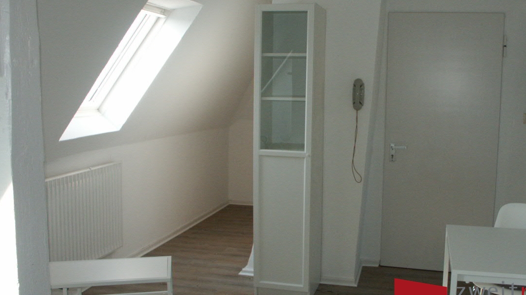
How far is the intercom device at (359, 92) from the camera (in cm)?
359.0
